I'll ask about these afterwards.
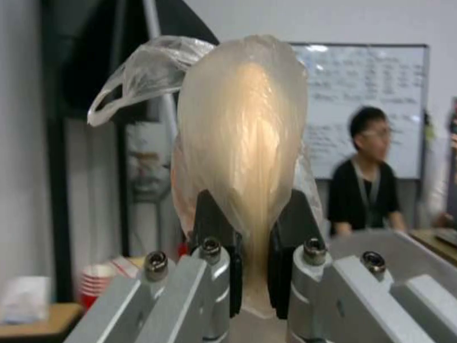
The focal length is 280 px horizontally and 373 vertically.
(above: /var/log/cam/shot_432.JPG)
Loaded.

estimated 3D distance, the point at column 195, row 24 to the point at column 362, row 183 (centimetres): 117.3
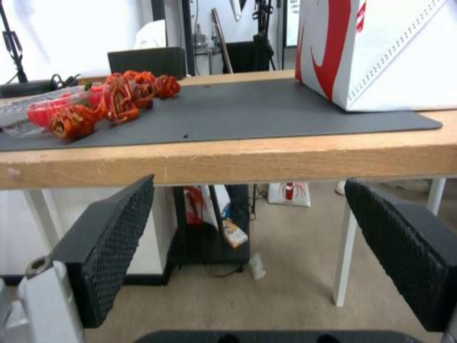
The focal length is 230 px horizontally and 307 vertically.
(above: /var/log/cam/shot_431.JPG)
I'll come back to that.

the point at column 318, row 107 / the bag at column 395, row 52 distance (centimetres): 8.8
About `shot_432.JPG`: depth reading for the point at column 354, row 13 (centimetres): 237.4
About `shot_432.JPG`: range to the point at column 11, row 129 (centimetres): 68.7
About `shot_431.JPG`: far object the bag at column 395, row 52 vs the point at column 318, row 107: point at column 318, row 107
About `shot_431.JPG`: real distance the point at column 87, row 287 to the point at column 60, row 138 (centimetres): 23.7
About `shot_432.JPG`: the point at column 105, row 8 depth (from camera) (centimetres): 82.7
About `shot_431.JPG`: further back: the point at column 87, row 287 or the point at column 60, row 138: point at column 60, row 138
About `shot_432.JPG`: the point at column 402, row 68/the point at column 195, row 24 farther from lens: point at column 402, row 68
